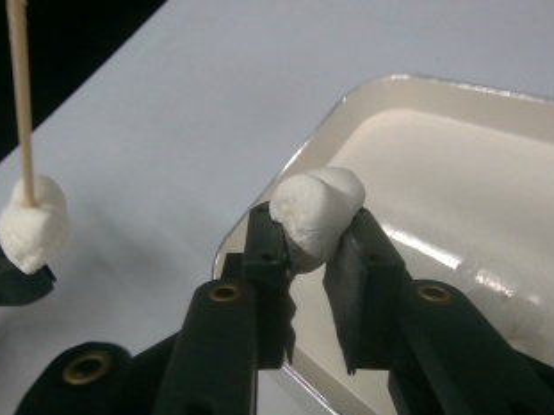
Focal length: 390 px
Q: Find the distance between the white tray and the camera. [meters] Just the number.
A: 0.167
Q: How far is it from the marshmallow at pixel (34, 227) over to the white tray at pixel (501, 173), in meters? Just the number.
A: 0.184
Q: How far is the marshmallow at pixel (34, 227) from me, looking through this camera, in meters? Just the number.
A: 0.127
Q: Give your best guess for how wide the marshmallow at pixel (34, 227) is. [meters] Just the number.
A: 0.027
